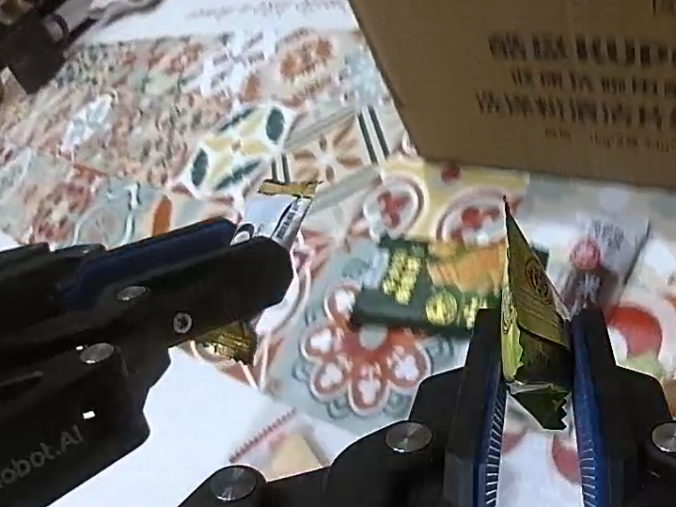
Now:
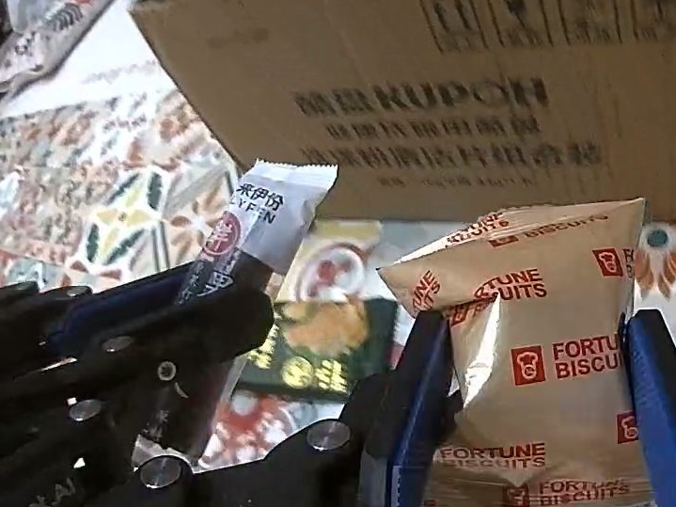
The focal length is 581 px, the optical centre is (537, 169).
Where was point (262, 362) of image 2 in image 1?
[401, 296]
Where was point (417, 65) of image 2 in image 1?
[628, 21]
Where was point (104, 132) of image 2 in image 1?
[215, 64]
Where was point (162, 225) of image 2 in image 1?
[283, 157]
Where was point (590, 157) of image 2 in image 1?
out of view
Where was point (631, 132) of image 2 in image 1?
out of view
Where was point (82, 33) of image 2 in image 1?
out of view
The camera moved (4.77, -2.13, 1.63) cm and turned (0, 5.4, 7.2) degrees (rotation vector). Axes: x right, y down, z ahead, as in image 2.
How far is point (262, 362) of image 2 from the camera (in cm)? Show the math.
In image 1: (401, 296)
Lens distortion: too large to triangulate
Estimated depth ~ 23.3 cm
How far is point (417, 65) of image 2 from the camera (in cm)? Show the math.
In image 1: (628, 21)
Lens distortion: small
Without the rotation = (628, 21) rotated by (0, -5.4, -7.2) degrees = (554, 16)
Parallax in x = 554 - 417 = 137 px
Pixels from centre = 554 - 537 = 17 px
Depth = (focal length * move right - pixels from centre * move ahead) / parallax = (581 * 4.77 - 17 * 1.63) / 137 = (2771.37 - 27.71) / 137 = 2743.66 / 137 = 20.0 cm
